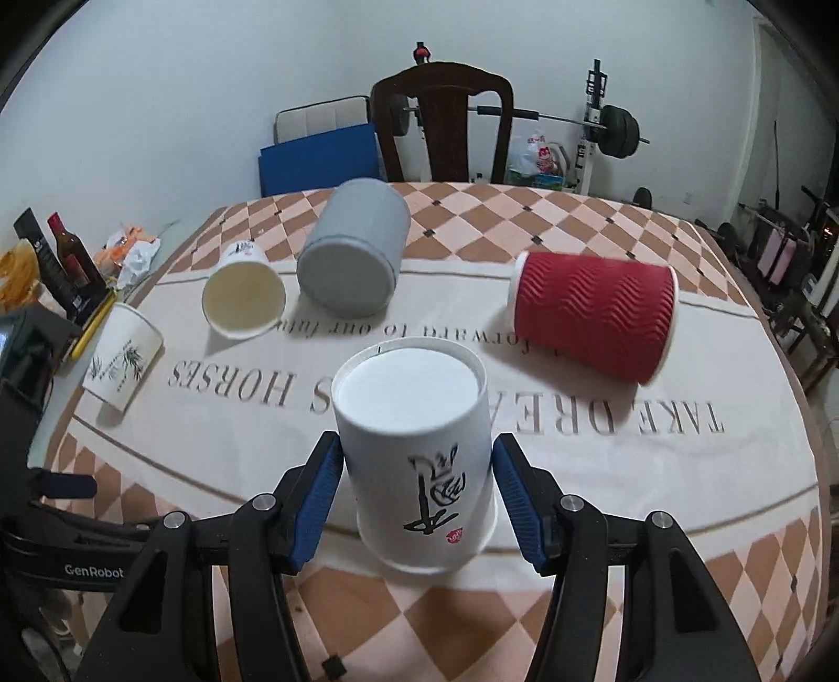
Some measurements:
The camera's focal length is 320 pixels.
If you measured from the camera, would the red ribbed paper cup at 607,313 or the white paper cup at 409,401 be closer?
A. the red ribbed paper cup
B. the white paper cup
B
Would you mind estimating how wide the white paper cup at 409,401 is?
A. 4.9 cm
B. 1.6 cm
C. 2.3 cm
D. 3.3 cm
A
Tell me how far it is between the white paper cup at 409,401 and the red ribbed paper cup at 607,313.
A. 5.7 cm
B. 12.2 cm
B
